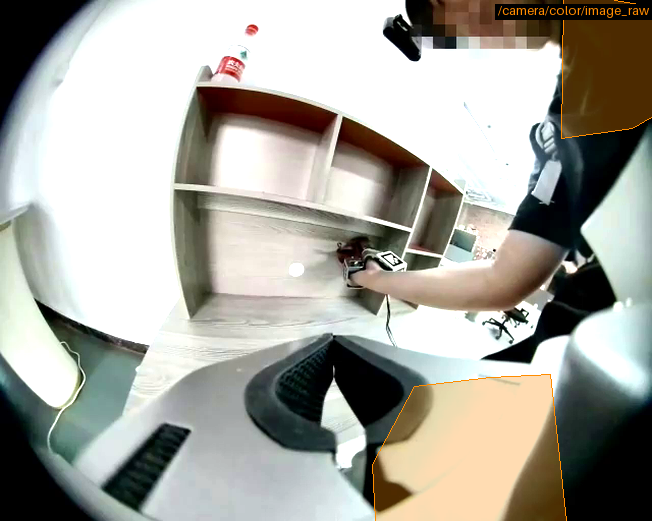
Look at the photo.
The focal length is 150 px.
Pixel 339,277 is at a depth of 596 millimetres.
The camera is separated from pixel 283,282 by 525 millimetres.
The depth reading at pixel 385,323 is 537 millimetres.
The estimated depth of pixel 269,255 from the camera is 471 millimetres.
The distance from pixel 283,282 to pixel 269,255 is 111 millimetres.
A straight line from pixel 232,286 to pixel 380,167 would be 647 millimetres long.
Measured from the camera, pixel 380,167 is 467 millimetres away.
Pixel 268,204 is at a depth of 398 millimetres.
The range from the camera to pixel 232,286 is 466 millimetres.
